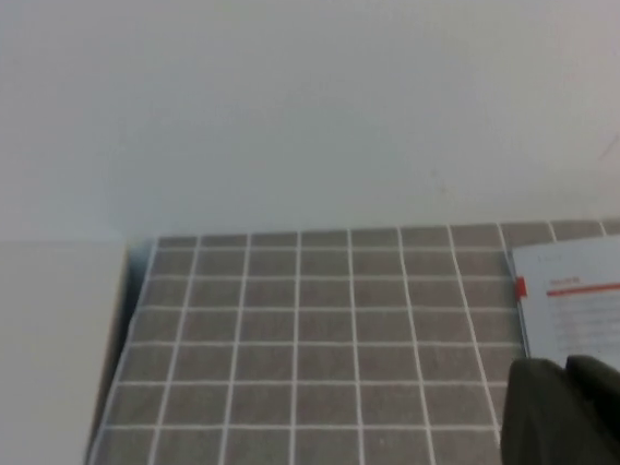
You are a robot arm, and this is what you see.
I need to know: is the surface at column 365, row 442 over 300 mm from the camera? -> yes
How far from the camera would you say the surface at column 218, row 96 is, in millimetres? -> 560
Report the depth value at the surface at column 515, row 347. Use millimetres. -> 552
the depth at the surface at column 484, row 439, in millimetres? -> 483
